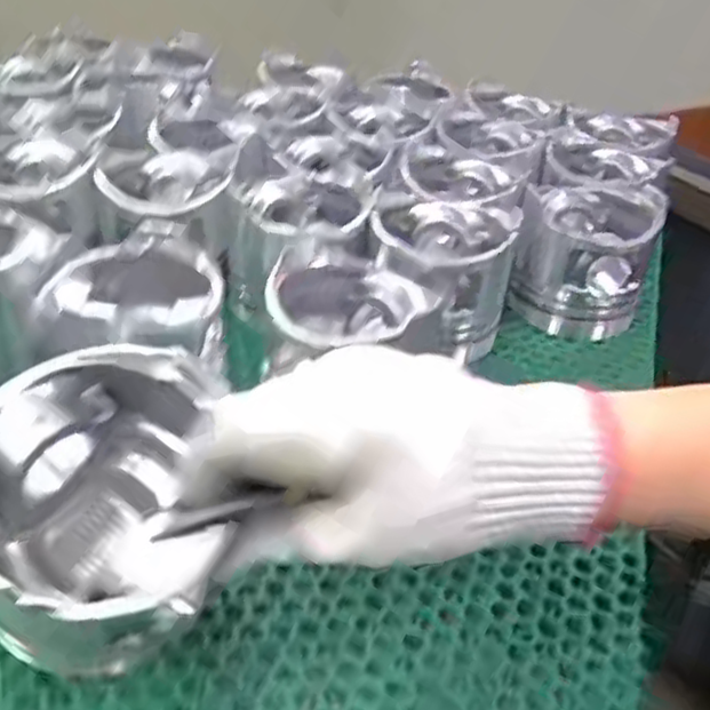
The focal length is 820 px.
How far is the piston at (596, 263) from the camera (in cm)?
58.8
